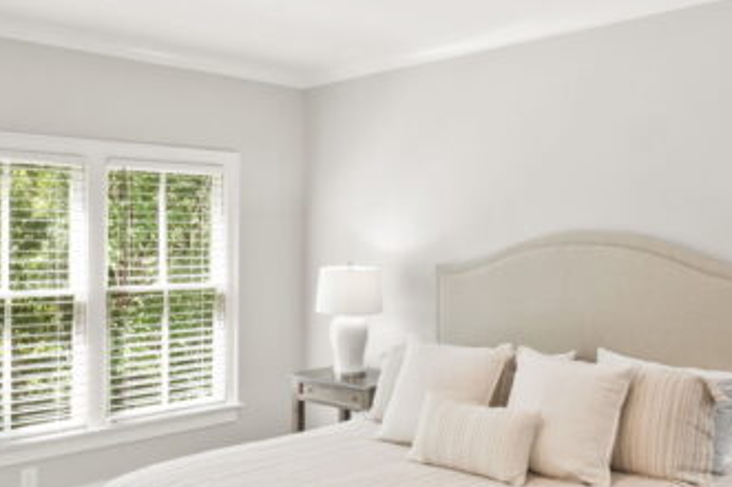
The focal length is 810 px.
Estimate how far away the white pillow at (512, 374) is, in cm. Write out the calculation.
Edge pixels: (507, 407), (569, 350)
Physical span ≈ 37.9 cm
Apparent span = √((569 - 507)² + (407 - 350)²) = 84 px
Distance = focal length × physical span / apparent span = 810 × 37.9 / 84 = 365.5 cm
